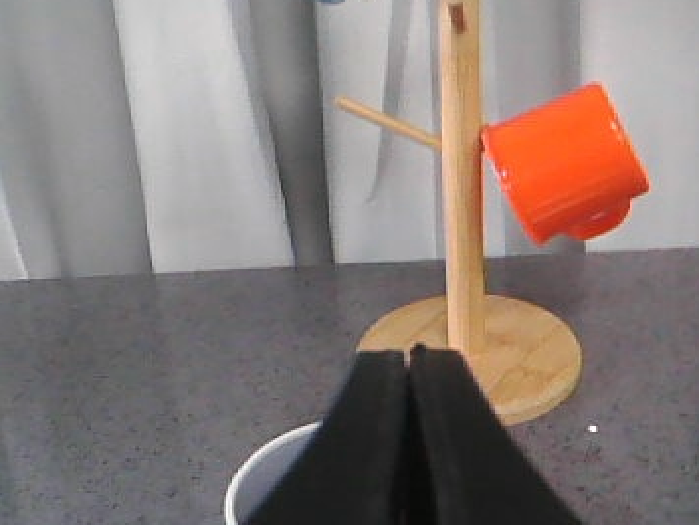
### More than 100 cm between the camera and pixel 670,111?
Nope.

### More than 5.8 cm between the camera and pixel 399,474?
Yep.

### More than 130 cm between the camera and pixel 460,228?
Nope.

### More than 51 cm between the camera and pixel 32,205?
Yep.

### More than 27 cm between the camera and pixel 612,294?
Yep.

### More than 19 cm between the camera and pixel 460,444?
Nope.

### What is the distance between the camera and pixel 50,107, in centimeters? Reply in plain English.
From the viewpoint of this photo, pixel 50,107 is 69.9 cm away.

